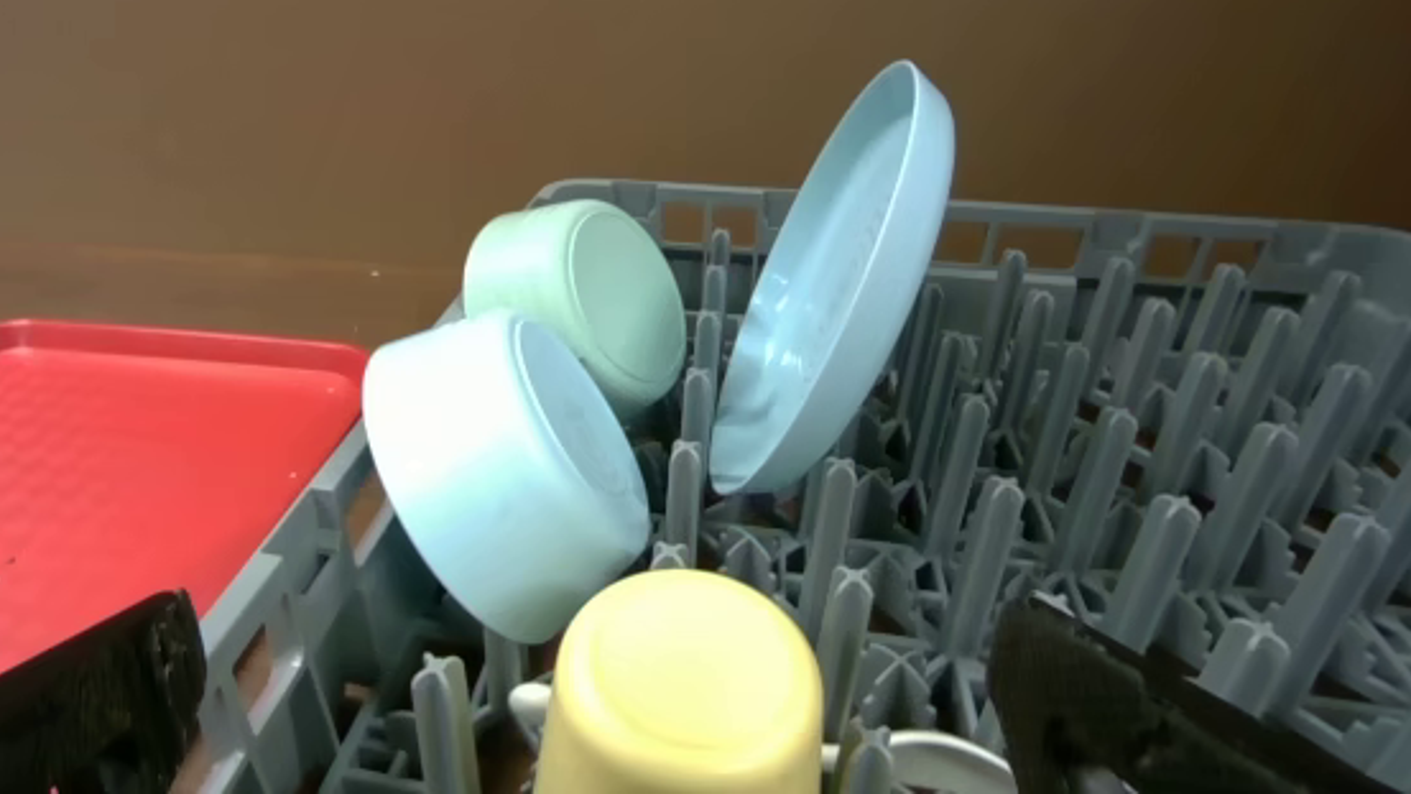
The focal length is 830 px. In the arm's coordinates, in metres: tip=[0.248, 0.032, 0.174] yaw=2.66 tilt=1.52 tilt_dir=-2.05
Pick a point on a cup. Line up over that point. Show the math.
Cup: at (685, 680)
Going straight down, the gripper lands: below the image
Error right in the image ≈ 0.018 m
Error up in the image ≈ 0.050 m
Image right, in the arm's axes = (cos(yaw), sin(yaw)) = (cos(2.66), sin(2.66)) = (-0.886, 0.463)
Image up, in the arm's axes = (-sin(yaw), cos(yaw)) = (-0.463, -0.886)
Move = error right × image right + error up × image up = 0.018 × (-0.886, 0.463) + 0.050 × (-0.463, -0.886) = (-0.039, -0.036) m
Target = tip + move = (0.248, 0.032) + (-0.039, -0.036) = (0.209, -0.004) m
Distance to move = √((-0.039)² + (-0.036)²) = 0.053 m
Lined up before the move (within 0.02 m)? 0.053 ≥ 0.02, so no
